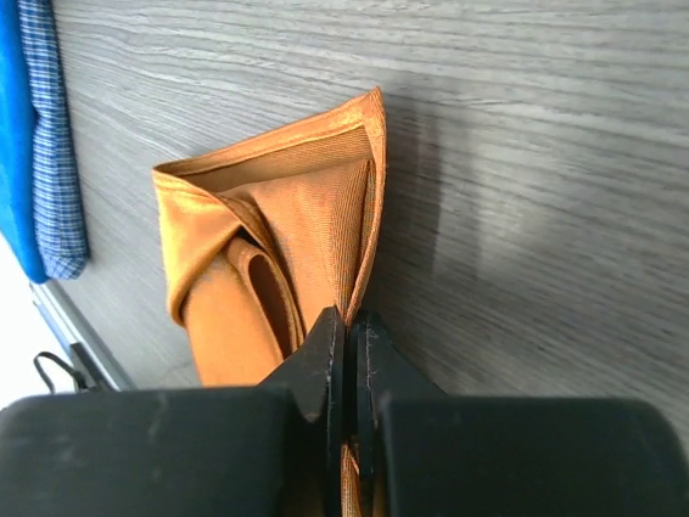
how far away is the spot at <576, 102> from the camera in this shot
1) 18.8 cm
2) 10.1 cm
2
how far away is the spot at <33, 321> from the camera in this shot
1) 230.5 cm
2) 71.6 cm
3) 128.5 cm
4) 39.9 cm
2
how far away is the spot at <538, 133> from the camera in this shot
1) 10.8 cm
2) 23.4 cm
1
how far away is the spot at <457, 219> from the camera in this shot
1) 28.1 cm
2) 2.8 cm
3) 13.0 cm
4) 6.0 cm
3
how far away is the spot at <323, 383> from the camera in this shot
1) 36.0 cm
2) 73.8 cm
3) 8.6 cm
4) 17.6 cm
3
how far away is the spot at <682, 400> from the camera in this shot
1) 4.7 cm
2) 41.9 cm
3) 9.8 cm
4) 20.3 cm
3
